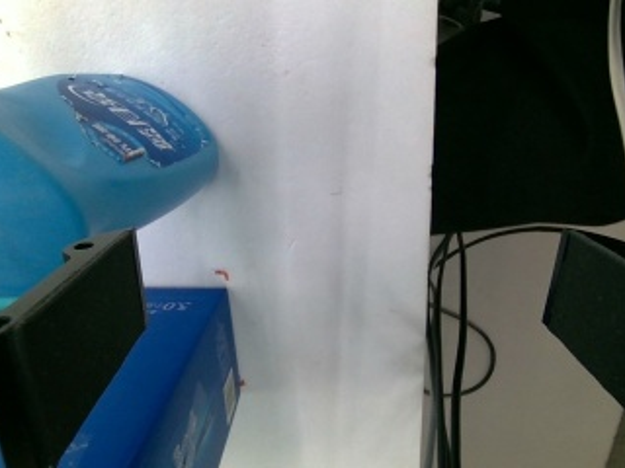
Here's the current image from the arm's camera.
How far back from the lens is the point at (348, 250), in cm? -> 29.5 cm.
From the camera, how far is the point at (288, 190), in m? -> 0.284 m.
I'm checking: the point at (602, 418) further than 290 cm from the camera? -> No.
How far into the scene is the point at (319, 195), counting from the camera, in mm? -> 284 mm.
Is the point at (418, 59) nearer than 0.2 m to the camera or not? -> No.
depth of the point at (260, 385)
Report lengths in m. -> 0.337 m.
